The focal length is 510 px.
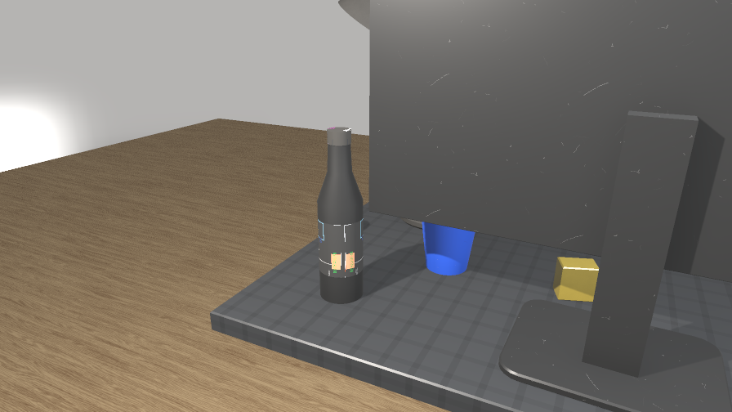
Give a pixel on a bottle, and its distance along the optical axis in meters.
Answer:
[340, 224], 0.640 meters

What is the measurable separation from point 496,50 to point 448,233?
11.21 inches

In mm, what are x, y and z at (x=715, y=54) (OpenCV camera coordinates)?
(300, -130, 435)

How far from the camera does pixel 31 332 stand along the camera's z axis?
220.3 centimetres

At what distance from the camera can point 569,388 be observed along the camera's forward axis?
51.3 cm

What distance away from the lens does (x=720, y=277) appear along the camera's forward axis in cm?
48.7

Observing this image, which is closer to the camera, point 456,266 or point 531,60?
point 531,60

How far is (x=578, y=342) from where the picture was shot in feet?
1.93

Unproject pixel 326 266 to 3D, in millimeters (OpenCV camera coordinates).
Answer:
(-52, 79, 668)

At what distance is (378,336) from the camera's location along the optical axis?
0.61 m

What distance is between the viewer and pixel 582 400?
0.51 meters

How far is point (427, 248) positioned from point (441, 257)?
1.01 inches

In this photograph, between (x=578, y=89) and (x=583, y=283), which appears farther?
(x=583, y=283)

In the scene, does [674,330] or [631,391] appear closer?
[631,391]

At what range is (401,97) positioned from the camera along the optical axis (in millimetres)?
586

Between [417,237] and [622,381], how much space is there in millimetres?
421

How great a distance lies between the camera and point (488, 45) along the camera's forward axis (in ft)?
1.71

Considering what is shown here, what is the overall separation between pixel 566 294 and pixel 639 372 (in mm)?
169

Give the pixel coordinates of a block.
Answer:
(575,279)
